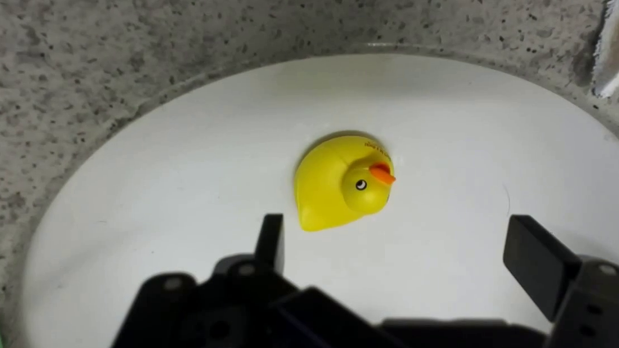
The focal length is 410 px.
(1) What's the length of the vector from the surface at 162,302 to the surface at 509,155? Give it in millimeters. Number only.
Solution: 205
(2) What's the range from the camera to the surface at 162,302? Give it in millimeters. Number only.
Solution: 100
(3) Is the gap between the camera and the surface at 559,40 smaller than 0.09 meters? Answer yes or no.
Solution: no
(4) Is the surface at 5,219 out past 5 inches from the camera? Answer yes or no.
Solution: yes
